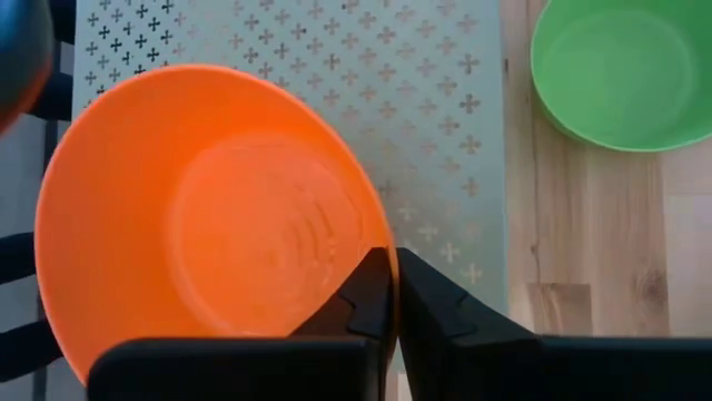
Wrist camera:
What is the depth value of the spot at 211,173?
The estimated depth of the spot at 211,173 from the camera is 0.140 m.
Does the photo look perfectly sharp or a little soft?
It looks a little soft and blurry.
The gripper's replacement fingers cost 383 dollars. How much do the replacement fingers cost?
383 dollars
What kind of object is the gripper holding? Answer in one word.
Bowl
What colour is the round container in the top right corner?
Bright green
